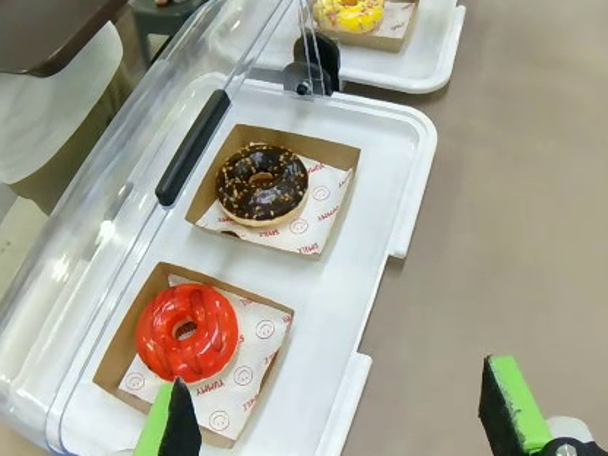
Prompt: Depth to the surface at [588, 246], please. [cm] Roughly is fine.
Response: 49cm

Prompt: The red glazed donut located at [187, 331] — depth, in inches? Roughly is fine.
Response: 18in

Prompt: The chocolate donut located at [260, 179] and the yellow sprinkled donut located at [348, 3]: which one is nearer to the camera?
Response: the chocolate donut

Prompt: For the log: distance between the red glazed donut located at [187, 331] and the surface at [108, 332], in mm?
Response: 85mm

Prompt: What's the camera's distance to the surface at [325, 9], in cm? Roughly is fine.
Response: 65cm

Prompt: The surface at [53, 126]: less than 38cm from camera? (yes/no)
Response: no

